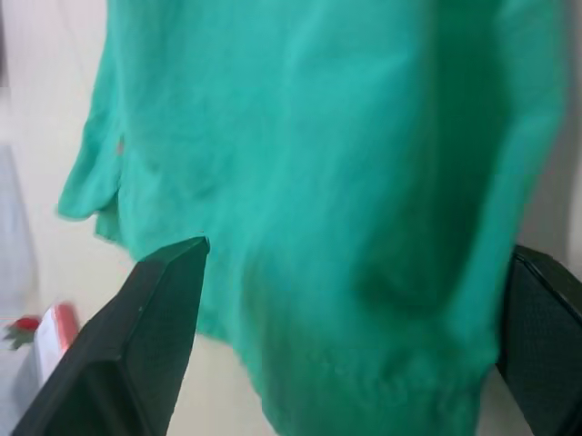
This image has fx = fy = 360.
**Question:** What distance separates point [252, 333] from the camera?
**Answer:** around 0.106 meters

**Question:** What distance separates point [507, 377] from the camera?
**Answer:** around 0.075 meters

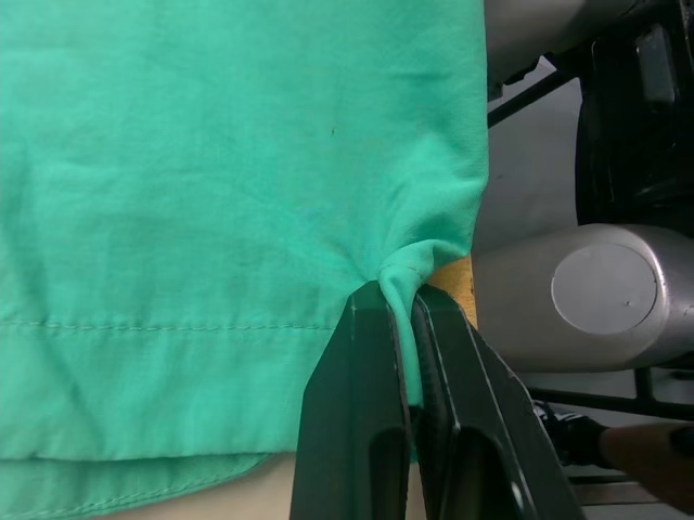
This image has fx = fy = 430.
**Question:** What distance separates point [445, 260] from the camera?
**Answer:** around 0.094 meters

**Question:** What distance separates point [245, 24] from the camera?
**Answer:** around 0.105 meters

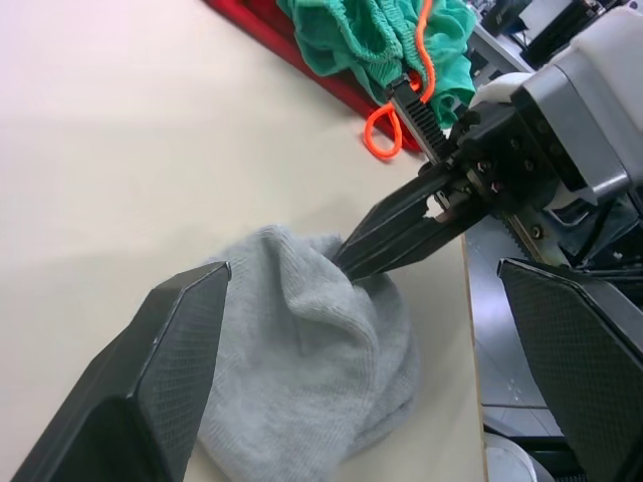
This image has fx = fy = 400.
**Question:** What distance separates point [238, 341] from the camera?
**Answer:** around 0.126 meters

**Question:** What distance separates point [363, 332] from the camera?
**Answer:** around 0.144 meters

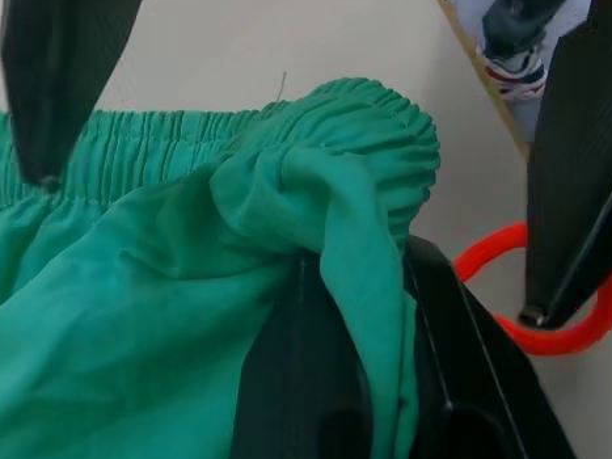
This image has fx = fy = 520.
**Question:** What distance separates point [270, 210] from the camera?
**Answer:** around 0.077 meters

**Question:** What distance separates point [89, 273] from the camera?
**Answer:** around 0.092 meters

